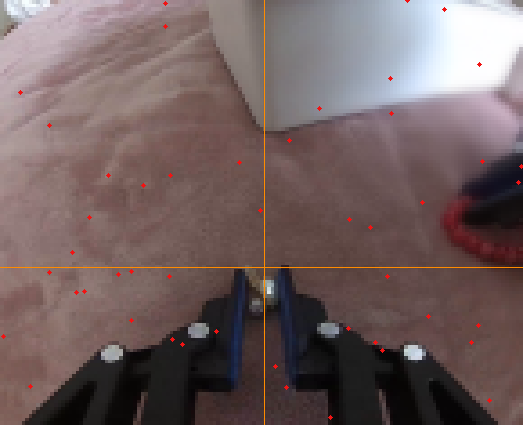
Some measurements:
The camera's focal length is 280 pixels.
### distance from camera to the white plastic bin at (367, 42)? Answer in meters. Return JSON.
{"value_m": 0.121}

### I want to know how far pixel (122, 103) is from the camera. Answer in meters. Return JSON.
{"value_m": 0.187}

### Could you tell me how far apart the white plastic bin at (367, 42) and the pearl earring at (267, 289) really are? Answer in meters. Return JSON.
{"value_m": 0.134}

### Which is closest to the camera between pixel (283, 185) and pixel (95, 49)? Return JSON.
{"value": "pixel (283, 185)"}

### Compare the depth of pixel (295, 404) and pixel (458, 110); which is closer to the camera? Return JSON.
{"value": "pixel (295, 404)"}

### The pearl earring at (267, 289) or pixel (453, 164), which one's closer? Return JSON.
{"value": "pearl earring at (267, 289)"}

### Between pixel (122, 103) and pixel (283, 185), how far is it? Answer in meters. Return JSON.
{"value_m": 0.147}

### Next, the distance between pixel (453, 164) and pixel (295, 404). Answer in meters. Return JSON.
{"value_m": 0.161}

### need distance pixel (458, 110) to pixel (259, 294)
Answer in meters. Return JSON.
{"value_m": 0.201}

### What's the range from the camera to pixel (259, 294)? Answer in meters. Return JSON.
{"value_m": 0.113}

